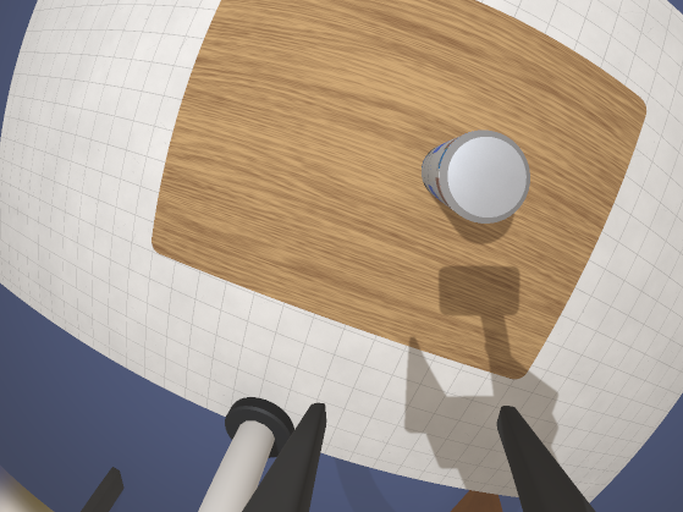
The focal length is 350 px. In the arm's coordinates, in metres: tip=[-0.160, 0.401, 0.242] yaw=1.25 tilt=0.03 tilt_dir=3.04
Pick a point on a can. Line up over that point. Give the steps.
Can: pixel (478, 176)
Where the gripper would land: (400, 244)
Offset right in the picture ≈ 0.035 m
Offset up in the picture ≈ 0.071 m
Picture right, in the arm's axes = (cos(yaw), sin(yaw)) = (cos(1.25), sin(1.25)) = (0.315, 0.949)
Picture up, in the arm's axes = (-sin(yaw), cos(yaw)) = (-0.949, 0.315)
Move = offset right * picture right + offset up * picture up = 0.035 * (0.315, 0.949) + 0.071 * (-0.949, 0.315) = (-0.056, 0.056) m
Goal = tip + move = (-0.160, 0.401) + (-0.056, 0.056) = (-0.216, 0.457) m
Distance to move = sqrt((-0.056)^2 + 0.056^2) = 0.079 m
Lined up before moving (within 0.02 m)? 0.079 >= 0.02, so no
